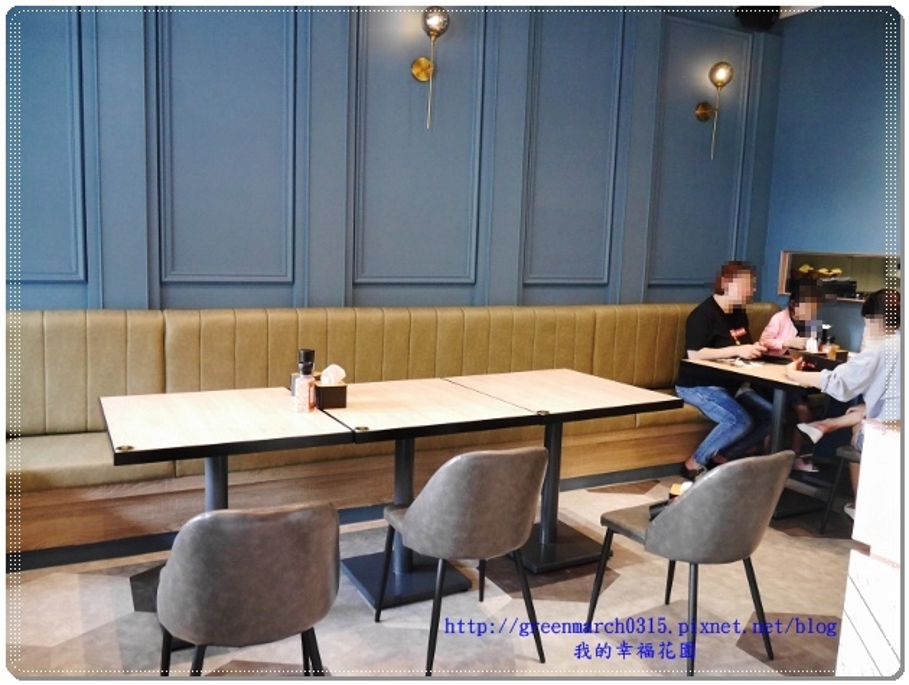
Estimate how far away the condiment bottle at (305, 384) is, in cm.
276.1
